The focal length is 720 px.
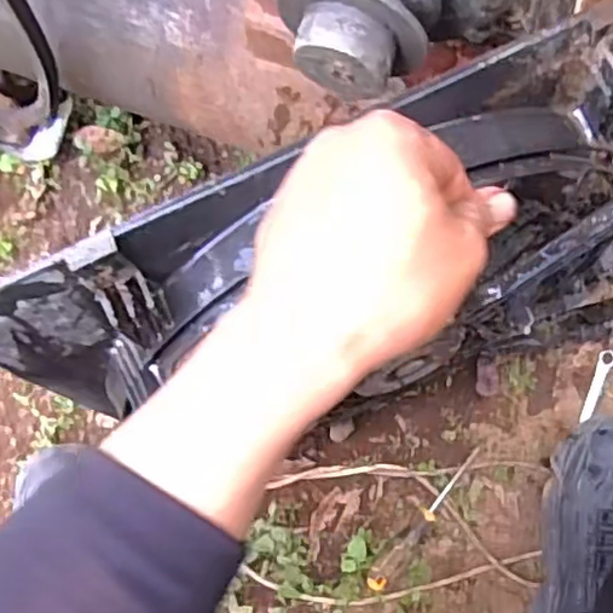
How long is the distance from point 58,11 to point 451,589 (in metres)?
0.613

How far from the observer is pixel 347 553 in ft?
2.310

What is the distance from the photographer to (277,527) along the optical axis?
728 mm

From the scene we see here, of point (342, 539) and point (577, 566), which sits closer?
point (577, 566)

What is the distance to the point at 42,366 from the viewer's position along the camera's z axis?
17.01 inches

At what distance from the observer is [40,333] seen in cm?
40.1

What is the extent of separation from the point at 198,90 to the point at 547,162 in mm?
295

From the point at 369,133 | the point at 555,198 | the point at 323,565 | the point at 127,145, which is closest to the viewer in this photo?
the point at 369,133

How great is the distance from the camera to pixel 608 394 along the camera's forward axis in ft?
2.413

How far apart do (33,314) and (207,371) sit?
0.559 feet

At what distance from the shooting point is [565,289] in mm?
628

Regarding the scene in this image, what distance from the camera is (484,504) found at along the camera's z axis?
2.386ft

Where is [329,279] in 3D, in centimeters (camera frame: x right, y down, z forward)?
(0.9, -0.7, 26.1)

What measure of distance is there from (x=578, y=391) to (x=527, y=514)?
144 mm

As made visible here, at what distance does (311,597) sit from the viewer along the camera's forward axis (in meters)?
0.716

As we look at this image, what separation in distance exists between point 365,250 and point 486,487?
542 mm

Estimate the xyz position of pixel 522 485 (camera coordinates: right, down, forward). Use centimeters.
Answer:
(23.3, 19.4, 73.2)

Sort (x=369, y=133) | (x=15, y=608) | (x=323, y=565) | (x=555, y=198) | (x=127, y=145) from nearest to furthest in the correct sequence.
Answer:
(x=15, y=608) < (x=369, y=133) < (x=555, y=198) < (x=323, y=565) < (x=127, y=145)

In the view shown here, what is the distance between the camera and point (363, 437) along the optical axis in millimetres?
744

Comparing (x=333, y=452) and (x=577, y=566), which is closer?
(x=577, y=566)

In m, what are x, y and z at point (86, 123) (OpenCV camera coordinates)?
(-0.221, -0.179, 0.821)

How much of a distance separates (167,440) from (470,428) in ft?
1.844

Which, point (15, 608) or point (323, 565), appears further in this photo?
point (323, 565)
